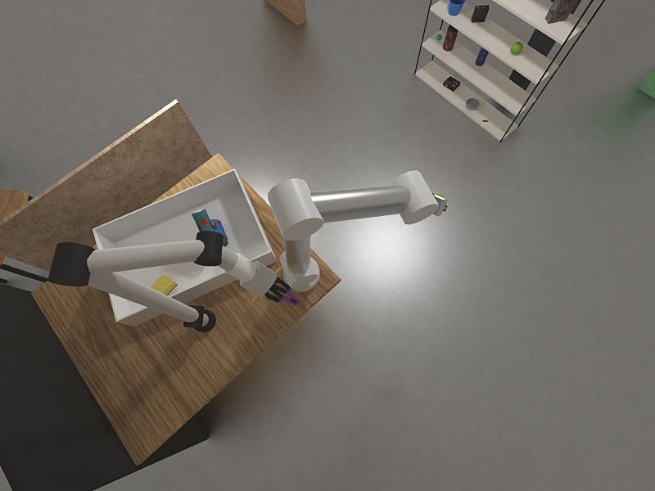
Tell me which of the point at (210, 211) and the point at (192, 376) is more distant from the lens. Answer in a sentence.
=> Of the point at (210, 211) and the point at (192, 376), the one with the larger depth is the point at (210, 211).
From where this photo was taken, how far away is the sponge near (164, 285)? Answer in a sentence.
=> The distance from the camera to the sponge near (164, 285) is 1.40 metres.
What distance separates the point at (241, 117) from the camera? Answer in a sentence.
=> The distance from the camera to the point at (241, 117) comes out to 2.56 metres.
Order the point at (639, 444) and the point at (538, 201) by distance to the camera: which is closest? Answer in a sentence.
=> Between the point at (639, 444) and the point at (538, 201), the lens is nearest to the point at (639, 444).
Give me the range from the camera to the point at (521, 179). Answer in a sentence.
=> The camera is separated from the point at (521, 179) by 2.27 metres.
